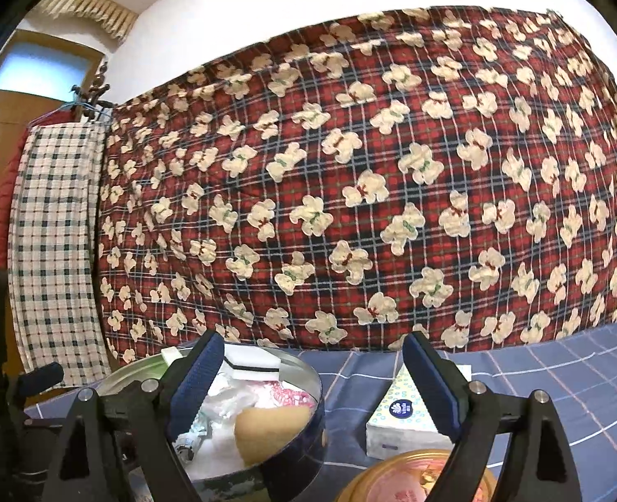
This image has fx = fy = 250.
camera-nearest of pixel (188, 386) and pixel (120, 352) = pixel (188, 386)
less depth (pixel (432, 237) vs pixel (149, 186)) = pixel (432, 237)
distance from pixel (432, 237) to pixel (120, 352) = 954 millimetres
straight-line distance pixel (149, 186) to pixel (228, 61) = 392 millimetres
